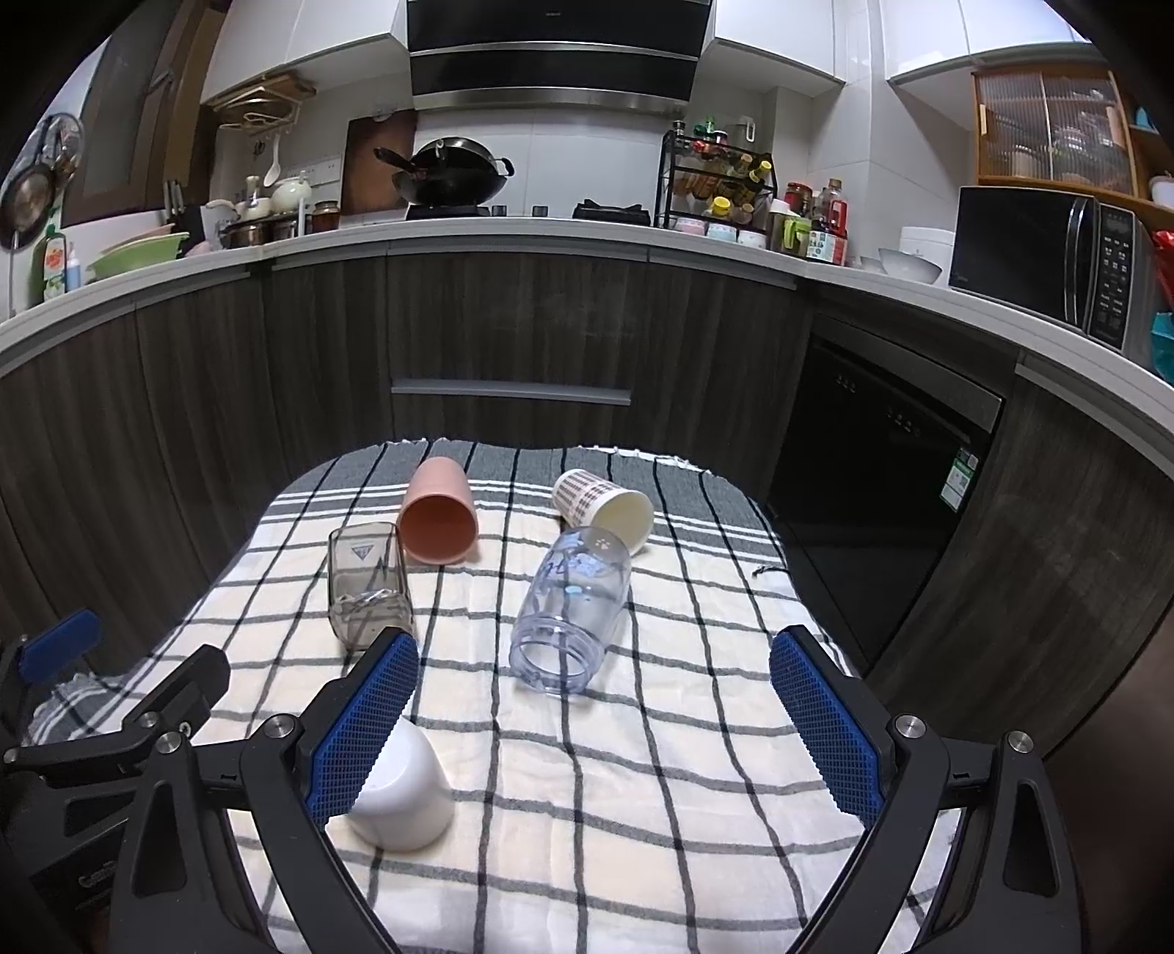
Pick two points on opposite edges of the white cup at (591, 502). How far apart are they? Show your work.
True span ≈ 10.7 cm
Edges: (554, 486), (651, 530)
Span in pixels = √((651 - 554)² + (530 - 486)²) = 107 px
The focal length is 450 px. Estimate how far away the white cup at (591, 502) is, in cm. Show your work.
Depth = focal length × true span / span in pixels = 450 × 10.7 / 107 = 45.0 cm
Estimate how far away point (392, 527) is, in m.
0.350
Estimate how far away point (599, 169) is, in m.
1.206
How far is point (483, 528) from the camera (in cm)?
45.5
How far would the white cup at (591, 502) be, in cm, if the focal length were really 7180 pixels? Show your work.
Depth = focal length × true span / span in pixels = 7180 × 10.7 / 107 = 718.0 cm
